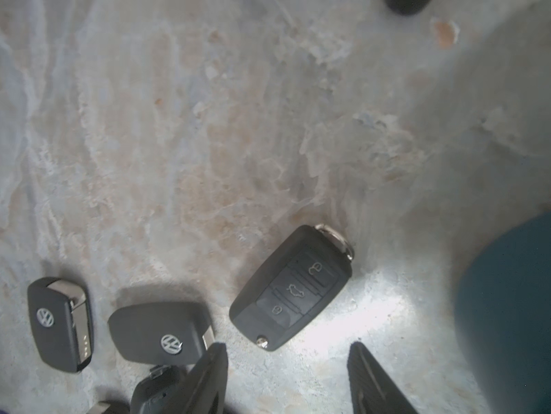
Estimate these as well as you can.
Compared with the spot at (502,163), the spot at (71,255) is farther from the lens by 7.4 cm.
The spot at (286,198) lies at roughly 12.0 cm from the camera.
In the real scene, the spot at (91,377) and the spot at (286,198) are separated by 22.2 cm, point to point.
